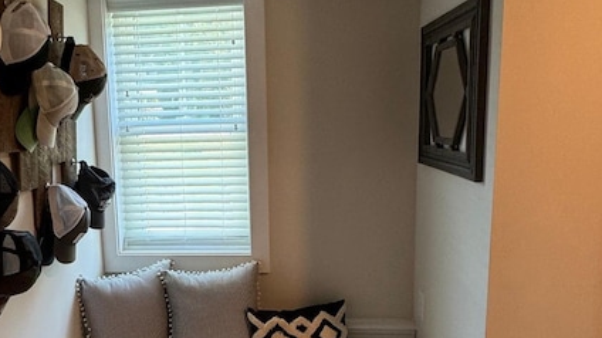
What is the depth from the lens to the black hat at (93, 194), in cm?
220.1
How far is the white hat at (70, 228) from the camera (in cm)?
192.9
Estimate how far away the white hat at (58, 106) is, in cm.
170.9
